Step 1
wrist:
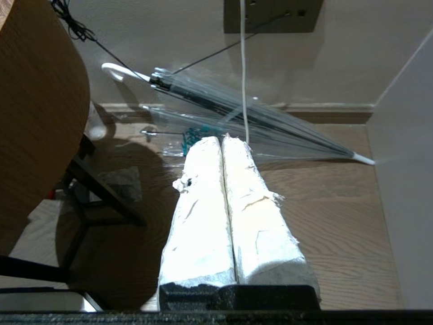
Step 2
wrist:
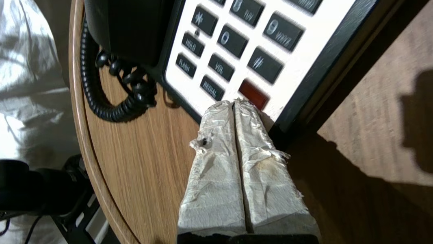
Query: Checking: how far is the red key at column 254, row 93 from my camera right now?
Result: roughly 118mm
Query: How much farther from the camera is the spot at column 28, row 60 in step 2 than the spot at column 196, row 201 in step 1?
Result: 329mm
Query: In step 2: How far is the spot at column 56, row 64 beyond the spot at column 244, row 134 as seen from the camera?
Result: roughly 339mm
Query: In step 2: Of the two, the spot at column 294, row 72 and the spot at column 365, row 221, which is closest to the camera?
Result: the spot at column 294, row 72
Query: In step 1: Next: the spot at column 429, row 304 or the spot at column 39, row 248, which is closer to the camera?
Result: the spot at column 429, row 304
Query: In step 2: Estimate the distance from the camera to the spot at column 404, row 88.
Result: roughly 113mm
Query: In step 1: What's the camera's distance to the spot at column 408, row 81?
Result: roughly 638mm
